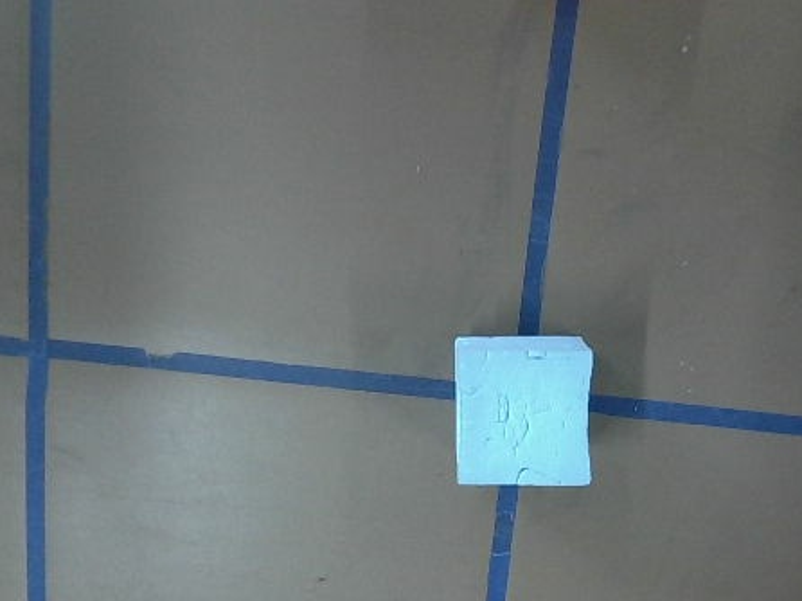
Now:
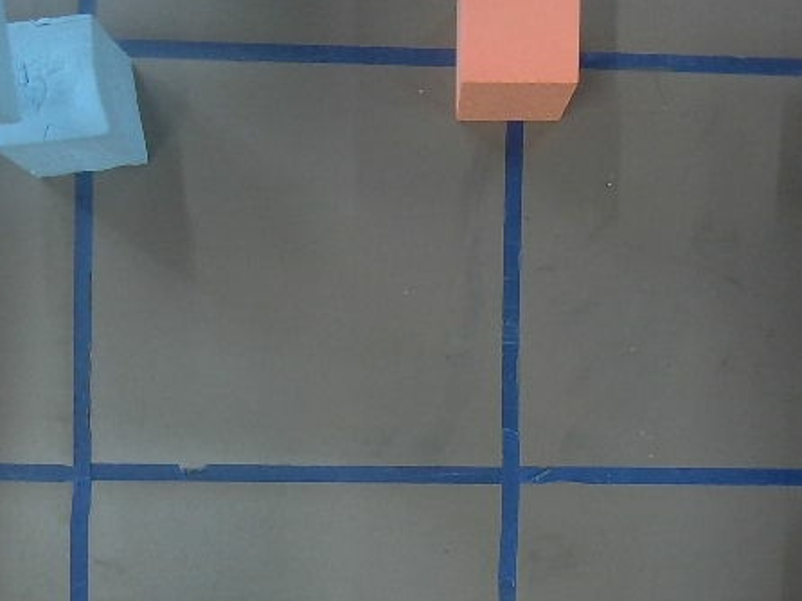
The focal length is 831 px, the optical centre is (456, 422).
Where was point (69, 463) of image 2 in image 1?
[24, 336]
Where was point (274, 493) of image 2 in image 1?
[250, 392]
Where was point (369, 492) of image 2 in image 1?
[357, 401]
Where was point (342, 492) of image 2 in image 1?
[327, 398]
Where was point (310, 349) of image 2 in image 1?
[299, 228]
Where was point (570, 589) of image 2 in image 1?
[576, 530]
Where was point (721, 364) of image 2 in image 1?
[791, 289]
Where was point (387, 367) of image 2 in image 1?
[388, 258]
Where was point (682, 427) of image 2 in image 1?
[732, 360]
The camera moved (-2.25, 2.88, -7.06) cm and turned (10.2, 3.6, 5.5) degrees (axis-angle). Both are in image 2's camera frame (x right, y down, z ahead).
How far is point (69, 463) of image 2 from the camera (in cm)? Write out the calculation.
Match in image 1: (24, 336)
Lens distortion: small
Without the rotation = (24, 336) rotated by (-10.2, -3.6, -5.5) degrees = (-45, 530)
Disparity in x = -45 - 69 = -114 px
Pixels from centre = -45 - 456 = -501 px
Depth = (focal length × move right - pixels from centre × move ahead) / disparity = (831 × (-2.25) - (-501) × (-7.06)) / (-114) = (-1869.75 - 3537.06) / (-114) = -5406.81 / (-114) = 47.4 cm
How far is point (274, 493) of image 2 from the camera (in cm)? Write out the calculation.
Match in image 1: (250, 392)
Lens distortion: small
Without the rotation = (250, 392) rotated by (-10.2, -3.6, -5.5) degrees = (196, 565)
Disparity in x = 196 - 274 = -78 px
Pixels from centre = 196 - 456 = -260 px
Depth = (focal length × move right - pixels from centre × move ahead) / disparity = (831 × (-2.25) - (-260) × (-7.06)) / (-78) = (-1869.75 - 1835.6) / (-78) = -3705.35 / (-78) = 47.5 cm
